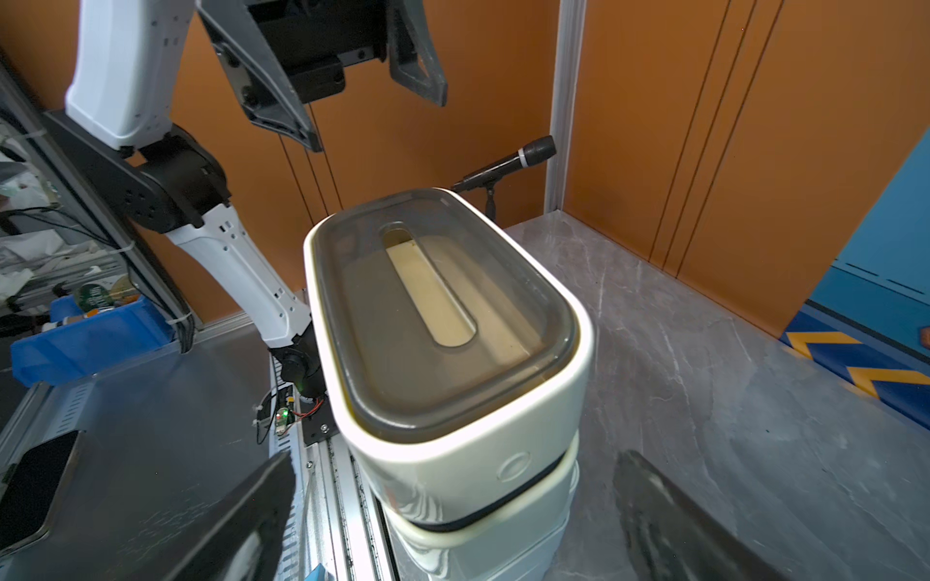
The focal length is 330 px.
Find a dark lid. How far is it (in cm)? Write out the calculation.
Location: (450, 323)
Edge pixels: (333, 342), (542, 276)
Apparent size = sqrt((542 - 333)^2 + (342 - 276)^2) = 219 px
Actual size: about 10.2 cm
Distance from the camera = focal length * actual size / apparent size = 330 * 10.2 / 219 = 15.4 cm
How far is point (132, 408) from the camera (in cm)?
59.8
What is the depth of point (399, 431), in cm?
11.5
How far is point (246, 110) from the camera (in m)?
0.20
